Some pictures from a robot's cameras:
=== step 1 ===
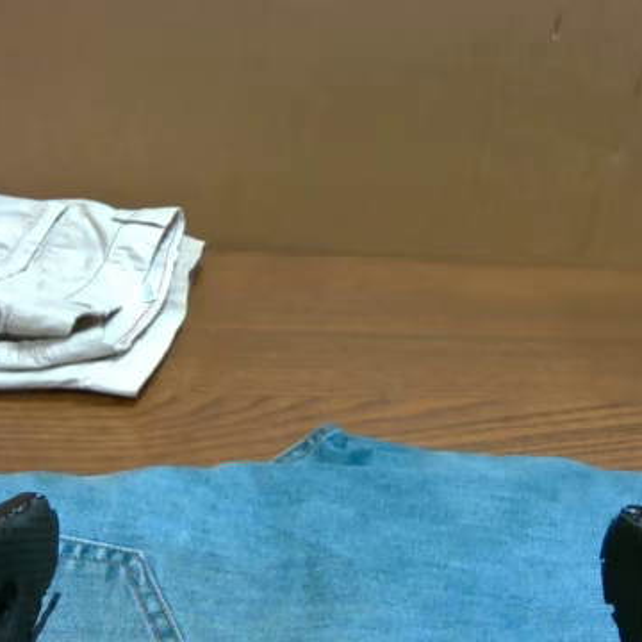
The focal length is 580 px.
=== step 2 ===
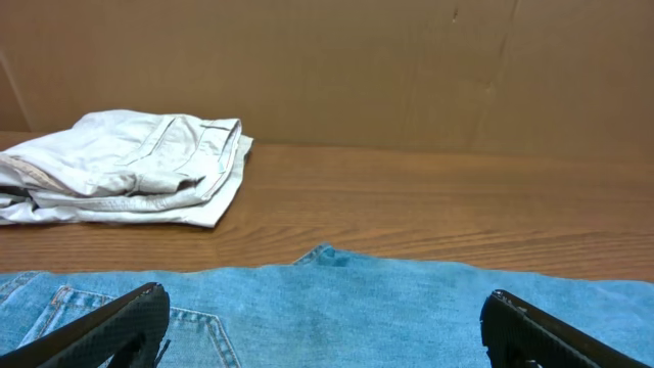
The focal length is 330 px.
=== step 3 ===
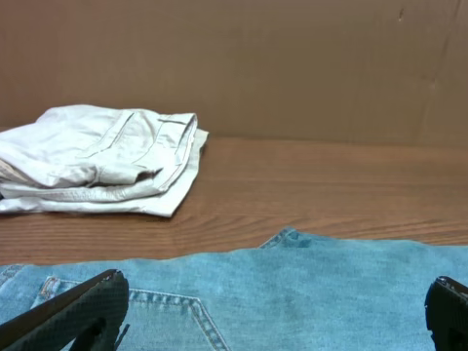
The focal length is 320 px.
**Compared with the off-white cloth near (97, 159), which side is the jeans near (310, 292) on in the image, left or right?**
right

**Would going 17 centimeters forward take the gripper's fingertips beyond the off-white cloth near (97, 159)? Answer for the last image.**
No.

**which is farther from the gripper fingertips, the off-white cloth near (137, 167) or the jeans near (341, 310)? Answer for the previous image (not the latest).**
off-white cloth

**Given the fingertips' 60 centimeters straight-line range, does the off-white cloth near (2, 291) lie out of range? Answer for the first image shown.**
No.

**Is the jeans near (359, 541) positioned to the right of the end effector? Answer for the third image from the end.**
Yes.

